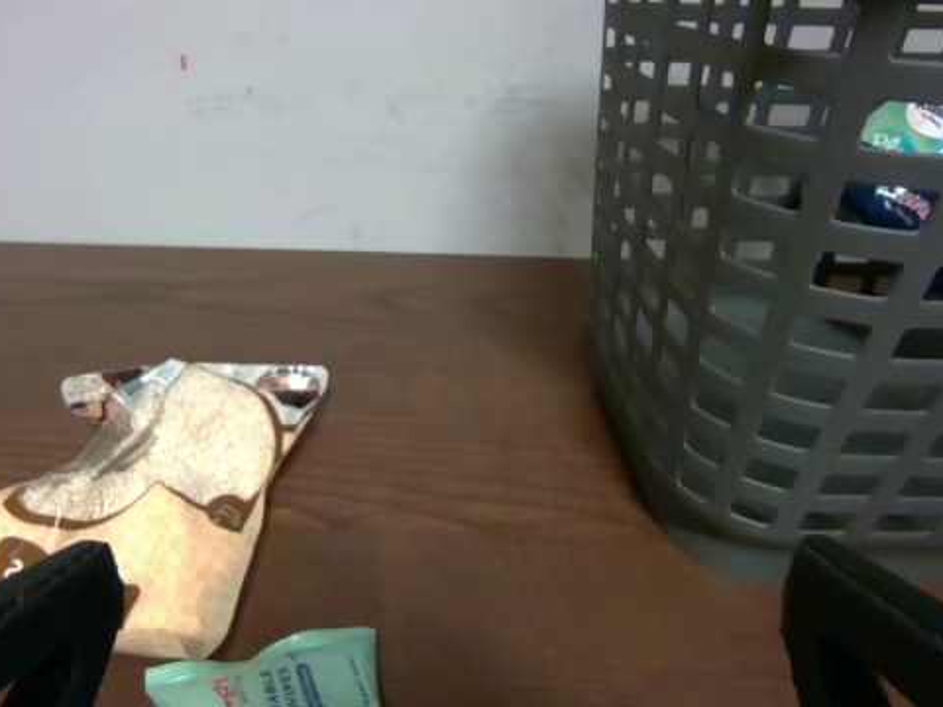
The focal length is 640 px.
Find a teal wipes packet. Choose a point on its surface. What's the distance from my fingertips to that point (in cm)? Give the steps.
Where the fingertips would meet: pixel (414, 581), depth ≈ 9.5 cm
Teal wipes packet: pixel (313, 670), depth ≈ 22.6 cm
Ahead = object depth − fingertip depth = 22.6 − 9.5 = 13.1 cm
Right of the fingertips ≈ -3.7 cm
Down from the fingertips ≈ 7.8 cm
Distance = √(ahead² + right² + down²) = √(13.1² + (-3.7)² + 7.8²) = 15.7 cm
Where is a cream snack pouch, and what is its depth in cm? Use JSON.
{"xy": [156, 493], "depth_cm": 30.9}
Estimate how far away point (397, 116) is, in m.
0.545
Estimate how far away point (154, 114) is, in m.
0.551
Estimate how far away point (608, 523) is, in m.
0.331
